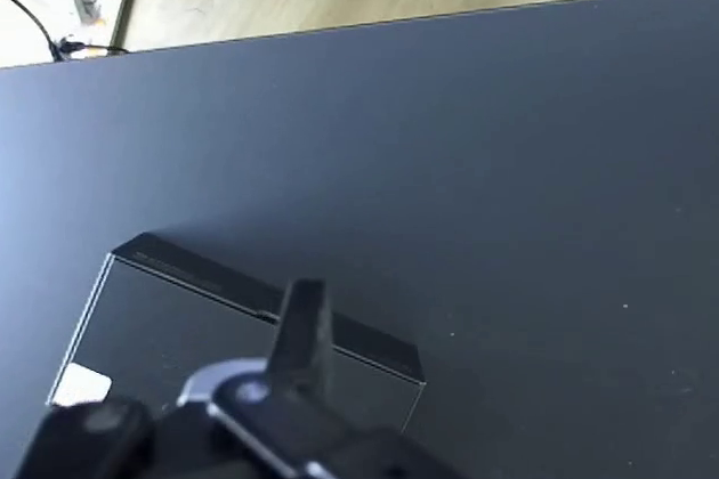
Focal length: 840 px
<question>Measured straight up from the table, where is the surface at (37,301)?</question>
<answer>0.0 inches</answer>
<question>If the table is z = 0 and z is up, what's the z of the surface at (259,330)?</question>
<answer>3.0 inches</answer>
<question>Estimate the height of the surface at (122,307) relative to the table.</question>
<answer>3.0 inches</answer>
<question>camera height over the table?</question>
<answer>21.8 inches</answer>
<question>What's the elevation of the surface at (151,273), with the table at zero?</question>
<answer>3.0 inches</answer>
